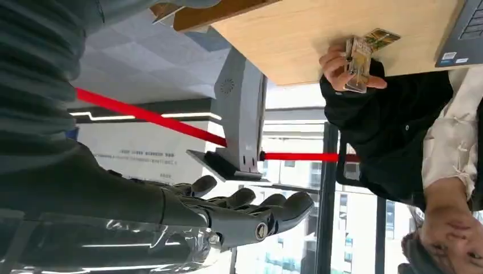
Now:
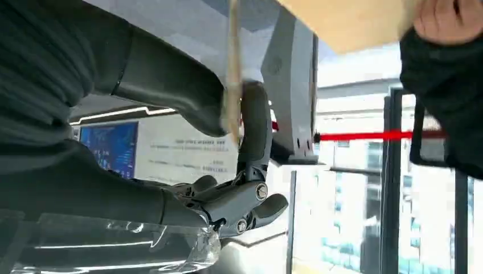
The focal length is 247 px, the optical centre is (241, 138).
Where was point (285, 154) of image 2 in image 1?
[231, 170]
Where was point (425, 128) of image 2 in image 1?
[348, 152]
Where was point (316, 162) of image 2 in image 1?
[260, 179]
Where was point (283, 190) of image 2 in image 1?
hidden
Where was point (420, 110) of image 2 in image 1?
[345, 137]
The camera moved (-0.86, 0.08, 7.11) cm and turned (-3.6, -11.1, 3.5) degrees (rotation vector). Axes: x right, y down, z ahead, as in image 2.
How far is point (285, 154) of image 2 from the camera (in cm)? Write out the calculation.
Same point in image 1: (231, 170)
Lens distortion: small
Without the rotation = (231, 170) rotated by (3.6, 11.1, -3.5) degrees = (281, 154)
Parallax in x = 281 - 285 = -4 px, too small to triangulate
Estimated depth ~ 123.9 cm
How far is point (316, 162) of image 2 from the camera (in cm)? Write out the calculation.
Same point in image 1: (260, 179)
Lens distortion: small
Without the rotation = (260, 179) rotated by (3.6, 11.1, -3.5) degrees = (311, 162)
Parallax in x = 311 - 316 = -5 px, too small to triangulate
Estimated depth ~ 138.4 cm
